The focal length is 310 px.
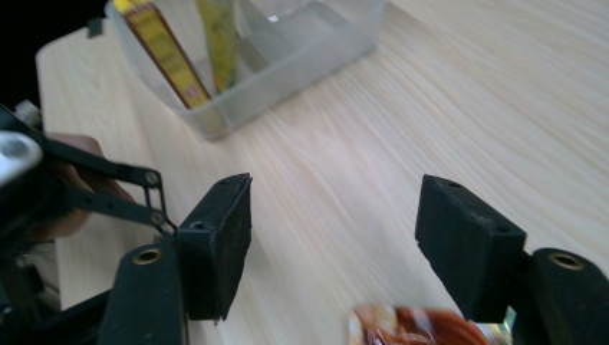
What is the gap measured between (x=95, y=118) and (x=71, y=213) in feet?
0.78

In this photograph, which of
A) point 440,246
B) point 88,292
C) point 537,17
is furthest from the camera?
point 537,17

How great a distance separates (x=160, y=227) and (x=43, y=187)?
57mm

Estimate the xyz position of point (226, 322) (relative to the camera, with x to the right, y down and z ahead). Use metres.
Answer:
(-0.054, 0.104, 0.217)

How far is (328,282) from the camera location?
0.720 ft

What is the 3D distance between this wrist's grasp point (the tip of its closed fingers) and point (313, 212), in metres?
0.14

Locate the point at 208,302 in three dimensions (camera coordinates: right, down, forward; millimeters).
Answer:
(-21, 29, 70)

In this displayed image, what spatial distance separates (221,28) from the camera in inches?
9.64

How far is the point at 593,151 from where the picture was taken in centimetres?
23.7

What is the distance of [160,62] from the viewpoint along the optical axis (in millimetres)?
230

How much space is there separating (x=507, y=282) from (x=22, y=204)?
0.19 meters

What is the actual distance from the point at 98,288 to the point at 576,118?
1.340 feet

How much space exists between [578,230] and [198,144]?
0.31 meters

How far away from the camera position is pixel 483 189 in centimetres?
23.6

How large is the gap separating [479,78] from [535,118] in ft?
0.20

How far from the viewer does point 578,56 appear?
0.933 ft

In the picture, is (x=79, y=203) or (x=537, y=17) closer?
(x=79, y=203)

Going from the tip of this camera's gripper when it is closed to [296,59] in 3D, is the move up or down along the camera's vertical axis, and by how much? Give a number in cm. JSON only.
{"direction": "up", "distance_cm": 10.6}

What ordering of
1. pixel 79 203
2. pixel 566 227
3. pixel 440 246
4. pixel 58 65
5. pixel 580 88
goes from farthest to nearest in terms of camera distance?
pixel 58 65, pixel 580 88, pixel 566 227, pixel 79 203, pixel 440 246

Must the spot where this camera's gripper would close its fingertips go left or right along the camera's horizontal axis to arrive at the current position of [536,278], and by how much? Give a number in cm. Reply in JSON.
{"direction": "right", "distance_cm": 3.8}

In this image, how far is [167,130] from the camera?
32.2 centimetres

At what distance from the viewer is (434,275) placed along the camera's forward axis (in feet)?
0.69

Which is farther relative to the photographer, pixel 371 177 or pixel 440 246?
pixel 371 177

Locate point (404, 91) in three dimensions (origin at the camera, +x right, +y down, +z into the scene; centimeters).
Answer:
(9.5, -7.8, 29.7)

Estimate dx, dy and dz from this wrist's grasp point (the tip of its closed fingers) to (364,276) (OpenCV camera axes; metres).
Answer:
(0.033, 0.066, 0.105)

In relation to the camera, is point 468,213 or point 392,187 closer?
point 468,213

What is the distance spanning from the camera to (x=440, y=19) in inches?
13.44
